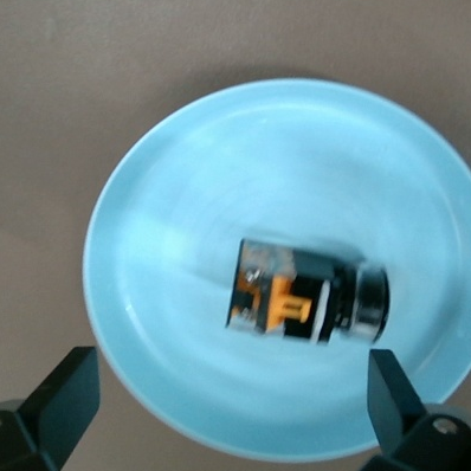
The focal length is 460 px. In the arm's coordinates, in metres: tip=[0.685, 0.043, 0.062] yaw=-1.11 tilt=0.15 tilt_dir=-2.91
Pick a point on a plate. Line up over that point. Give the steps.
Plate: at (175, 184)
Spot straight below the gripper: (240, 328)
Offset right in the image ≈ -0.030 m
Offset up in the image ≈ 0.058 m
Image right, in the arm's axes = (cos(yaw), sin(yaw)) = (cos(-1.11), sin(-1.11)) = (0.445, -0.896)
Image up, in the arm's axes = (-sin(yaw), cos(yaw)) = (0.896, 0.445)
Move = offset right · image right + offset up · image up = -0.030 · (0.445, -0.896) + 0.058 · (0.896, 0.445) = (0.039, 0.053) m
Target = tip + move = (0.685, 0.043) + (0.039, 0.053) = (0.724, 0.096) m
Length of the move = √(0.039² + 0.053²) = 0.066 m
Lined up before the move (within 0.02 m)? 0.066 ≥ 0.02, so no
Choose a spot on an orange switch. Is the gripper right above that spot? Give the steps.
Orange switch: at (308, 302)
Spot straight below the gripper: (240, 328)
Offset right in the image ≈ 0.029 m
Offset up in the image ≈ 0.013 m
Image right, in the arm's axes = (cos(yaw), sin(yaw)) = (cos(-1.11), sin(-1.11)) = (0.445, -0.896)
Image up, in the arm's axes = (-sin(yaw), cos(yaw)) = (0.896, 0.445)
Move = offset right · image right + offset up · image up = 0.029 · (0.445, -0.896) + 0.013 · (0.896, 0.445) = (0.025, -0.020) m
Target = tip + move = (0.685, 0.043) + (0.025, -0.020) = (0.710, 0.023) m
Length of the move = √(0.025² + (-0.020)²) = 0.032 m
Lined up (within 0.02 m)? 0.032 ≥ 0.02, so no
